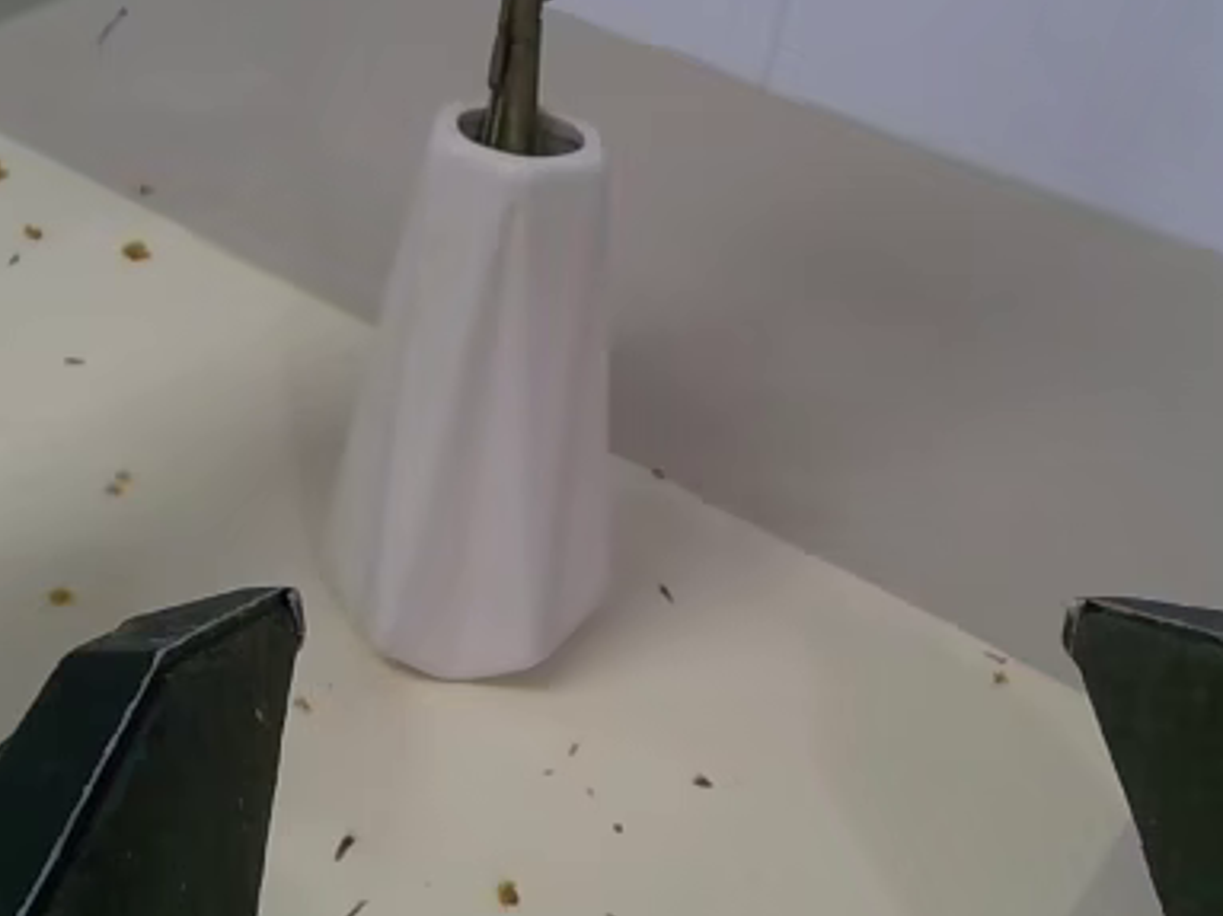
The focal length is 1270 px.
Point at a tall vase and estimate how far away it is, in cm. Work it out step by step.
Location: (467, 512)
Endpoints: (469, 110), (469, 678)
Span in the image = 678 - 110 = 568 px
Physical span ≈ 14.9 cm
Depth = focal length × physical span / span in the image = 1270 × 14.9 / 568 = 33.3 cm
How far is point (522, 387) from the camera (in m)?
0.303
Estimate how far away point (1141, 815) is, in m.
0.094
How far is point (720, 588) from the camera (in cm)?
40.9
